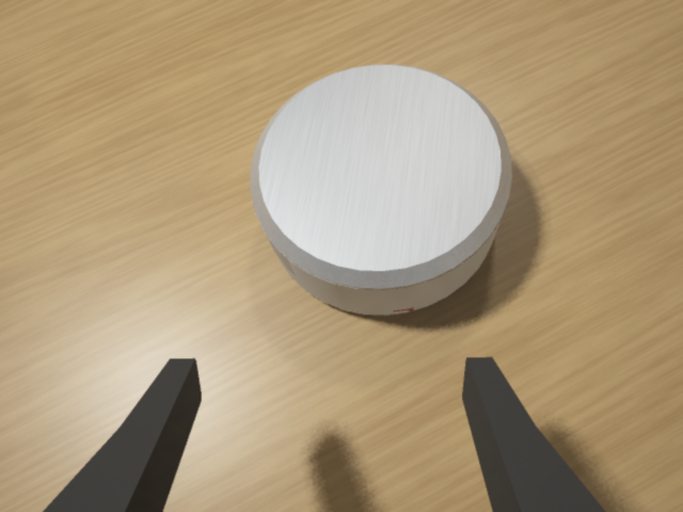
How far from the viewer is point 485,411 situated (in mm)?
108

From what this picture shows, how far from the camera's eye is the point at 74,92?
0.243 meters

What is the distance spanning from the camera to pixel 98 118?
23.5 centimetres

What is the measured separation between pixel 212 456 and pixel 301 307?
57mm

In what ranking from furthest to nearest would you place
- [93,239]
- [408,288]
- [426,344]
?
[93,239], [426,344], [408,288]

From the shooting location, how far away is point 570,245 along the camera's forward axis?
7.51 inches

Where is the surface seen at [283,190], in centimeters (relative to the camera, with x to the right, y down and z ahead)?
(-1.8, -2.1, 17.0)

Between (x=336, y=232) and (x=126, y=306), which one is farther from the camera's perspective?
(x=126, y=306)

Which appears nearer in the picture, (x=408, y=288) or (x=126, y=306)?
(x=408, y=288)

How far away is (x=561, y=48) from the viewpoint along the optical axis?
226 millimetres

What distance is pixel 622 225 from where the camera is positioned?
192mm

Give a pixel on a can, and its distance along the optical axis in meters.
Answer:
[381,187], 0.167 meters

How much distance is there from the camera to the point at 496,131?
6.79 inches

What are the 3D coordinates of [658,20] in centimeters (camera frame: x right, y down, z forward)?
(13.4, -9.9, 22.6)

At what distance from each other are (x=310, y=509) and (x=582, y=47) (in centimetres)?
20.7

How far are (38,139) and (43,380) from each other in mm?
107

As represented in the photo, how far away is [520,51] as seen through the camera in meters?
0.227

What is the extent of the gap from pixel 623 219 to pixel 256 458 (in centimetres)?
15.2
